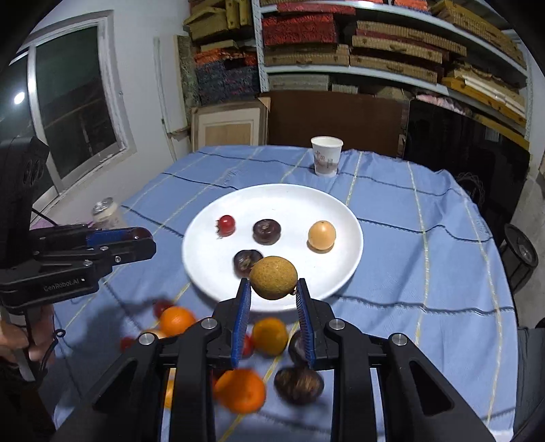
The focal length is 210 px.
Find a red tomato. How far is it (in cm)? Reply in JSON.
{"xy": [226, 223], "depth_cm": 31.9}
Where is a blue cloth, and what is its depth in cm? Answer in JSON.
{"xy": [428, 279], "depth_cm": 22.6}
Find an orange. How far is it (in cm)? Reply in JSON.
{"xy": [174, 320], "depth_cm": 19.1}
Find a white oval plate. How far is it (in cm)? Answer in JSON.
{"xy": [296, 206], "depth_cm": 37.0}
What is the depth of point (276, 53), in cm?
94.5
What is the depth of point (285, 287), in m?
0.113
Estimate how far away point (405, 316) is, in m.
0.201
